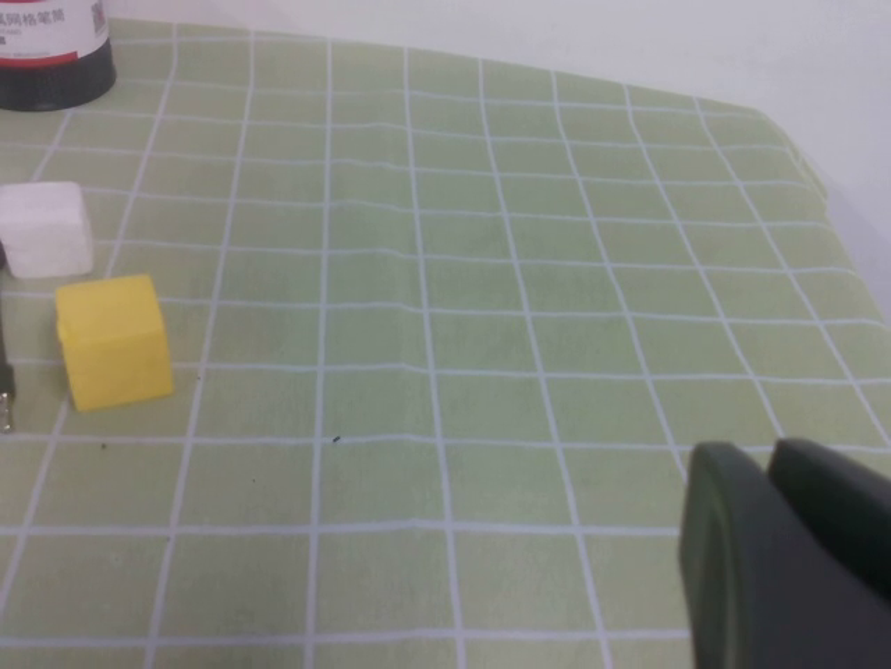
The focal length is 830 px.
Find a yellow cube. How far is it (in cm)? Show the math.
Position in the image: (109, 324)
Edges: (101, 280), (125, 403)
Apparent size = sqrt((125 - 101)^2 + (403 - 280)^2) = 125 px
True size ≈ 4.8 cm
Depth = focal length * true size / apparent size = 830 * 4.8 / 125 = 31.9 cm
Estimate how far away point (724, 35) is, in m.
0.57
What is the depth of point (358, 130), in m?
0.51
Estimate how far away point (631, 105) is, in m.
0.59
